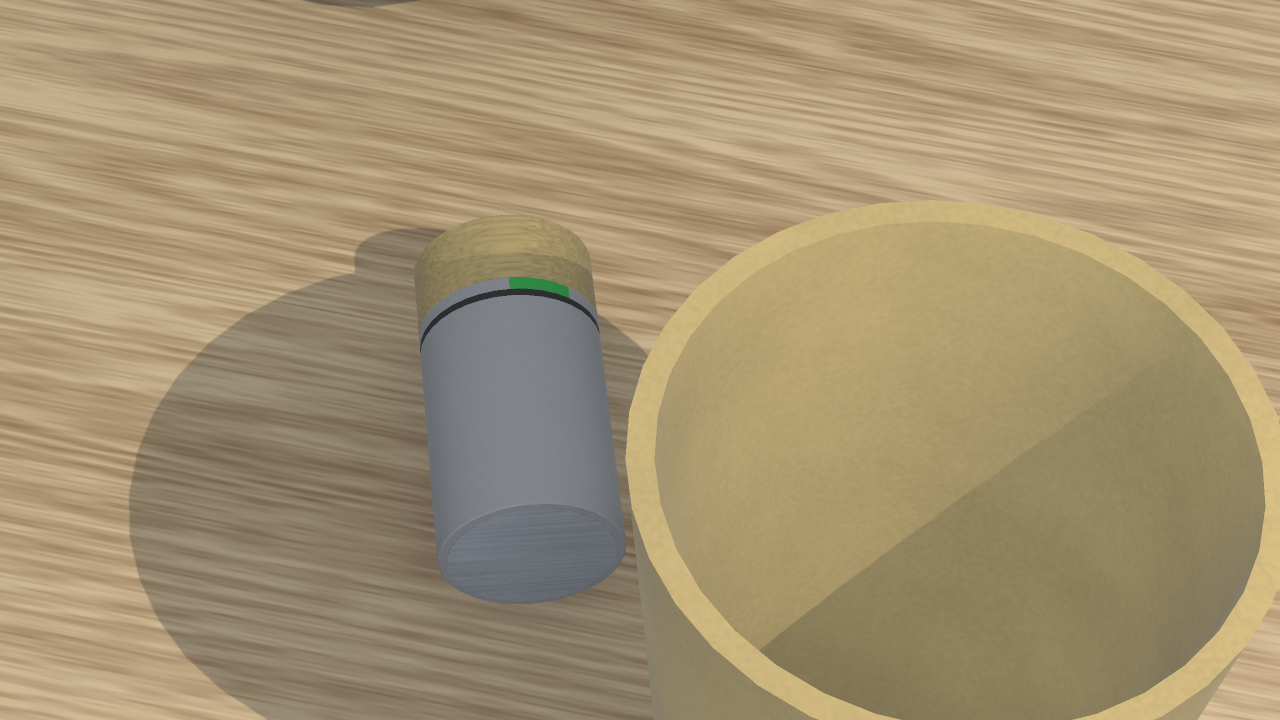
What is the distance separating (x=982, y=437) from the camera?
35.0 cm

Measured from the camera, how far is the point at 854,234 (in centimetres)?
32.4

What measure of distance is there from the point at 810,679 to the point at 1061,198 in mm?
110

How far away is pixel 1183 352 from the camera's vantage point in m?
0.321

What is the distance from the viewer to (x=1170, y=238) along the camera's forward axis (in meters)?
0.459

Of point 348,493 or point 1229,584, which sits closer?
point 1229,584

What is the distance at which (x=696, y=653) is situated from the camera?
0.298 m

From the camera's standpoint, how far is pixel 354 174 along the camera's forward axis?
46.0 centimetres

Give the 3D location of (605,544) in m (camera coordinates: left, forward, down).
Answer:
(0.005, 0.404, 0.025)

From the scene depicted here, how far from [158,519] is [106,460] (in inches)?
0.51

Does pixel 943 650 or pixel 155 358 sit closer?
pixel 943 650

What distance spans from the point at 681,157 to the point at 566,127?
0.062ft

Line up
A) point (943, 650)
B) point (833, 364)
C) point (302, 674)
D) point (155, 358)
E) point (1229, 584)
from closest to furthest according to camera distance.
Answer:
point (1229, 584) → point (833, 364) → point (943, 650) → point (302, 674) → point (155, 358)

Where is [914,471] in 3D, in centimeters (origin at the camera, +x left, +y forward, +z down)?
(-3.3, 35.7, 1.3)

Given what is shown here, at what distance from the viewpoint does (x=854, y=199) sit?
1.513 feet

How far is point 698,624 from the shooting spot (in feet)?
0.964

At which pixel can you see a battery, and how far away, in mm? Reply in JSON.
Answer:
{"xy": [517, 412], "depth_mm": 403}

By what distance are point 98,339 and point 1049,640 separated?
0.508ft
